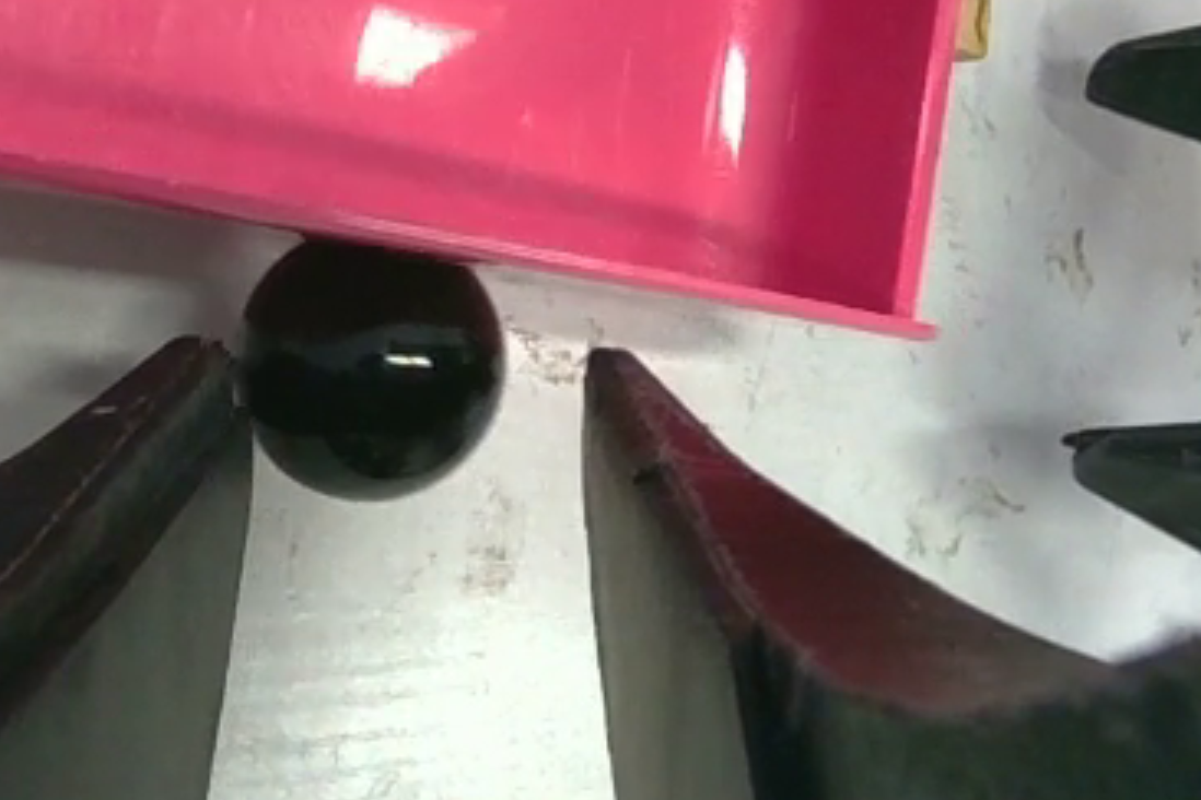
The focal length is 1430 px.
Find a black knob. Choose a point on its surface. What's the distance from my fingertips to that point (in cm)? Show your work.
Where the fingertips would meet: at (406, 372), depth: about 14.9 cm
Black knob: at (372, 326), depth: about 14.8 cm
Forward = object depth - fingertip depth = 14.8 - 14.9 = -0.1 cm
Right of the fingertips: about -0.3 cm
Down from the fingertips: about -0.5 cm
Total distance = sqrt(forward^2 + right^2 + down^2) = sqrt((-0.1)^2 + (-0.3)^2 + (-0.5)^2) = 0.6 cm
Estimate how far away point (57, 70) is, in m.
0.156
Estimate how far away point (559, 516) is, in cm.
21.2
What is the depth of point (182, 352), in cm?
13.8
